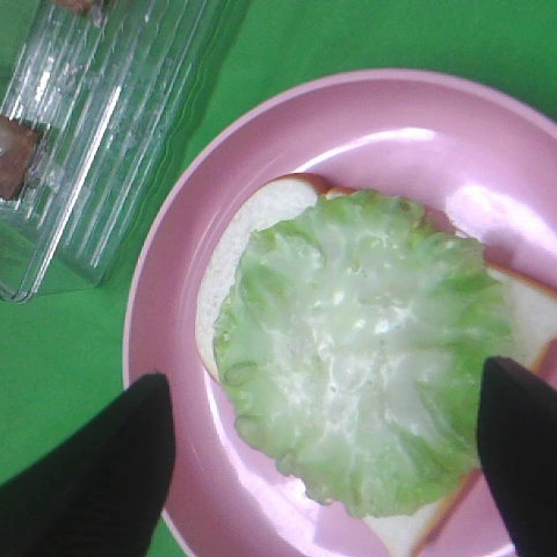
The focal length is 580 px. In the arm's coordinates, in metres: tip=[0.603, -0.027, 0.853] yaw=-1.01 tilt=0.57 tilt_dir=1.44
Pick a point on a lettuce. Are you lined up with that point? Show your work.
Lettuce: pixel (366, 345)
Where the gripper would land: (426, 344)
Error right in the picture ≈ -0.022 m
Error up in the picture ≈ -0.001 m
Picture right, in the arm's axes = (cos(yaw), sin(yaw)) = (cos(-1.01), sin(-1.01)) = (0.532, -0.847)
Picture up, in the arm's axes = (-sin(yaw), cos(yaw)) = (0.847, 0.532)
Move = error right × picture right + error up × picture up = -0.022 × (0.532, -0.847) + (-0.001) × (0.847, 0.532) = (-0.013, 0.018) m
New position = tip + move = (0.603, -0.027) + (-0.013, 0.018) = (0.590, -0.009) m
Length of the move = √((-0.013)² + 0.018²) = 0.022 m
Lined up (within 0.02 m)? 0.022 ≥ 0.02, so no
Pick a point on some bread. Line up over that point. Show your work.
Bread: pixel (522, 311)
Where the gripper would land: (426, 344)
Error right in the picture ≈ 0.032 m
Error up in the picture ≈ 0.013 m
Picture right, in the arm's axes = (cos(yaw), sin(yaw)) = (cos(-1.01), sin(-1.01)) = (0.532, -0.847)
Picture up, in the arm's axes = (-sin(yaw), cos(yaw)) = (0.847, 0.532)
Move = error right × picture right + error up × picture up = 0.032 × (0.532, -0.847) + 0.013 × (0.847, 0.532) = (0.028, -0.020) m
New position = tip + move = (0.603, -0.027) + (0.028, -0.020) = (0.631, -0.047) m
Length of the move = √(0.028² + (-0.020)²) = 0.034 m
Already lined up (within 0.02 m)? 0.034 ≥ 0.02, so no
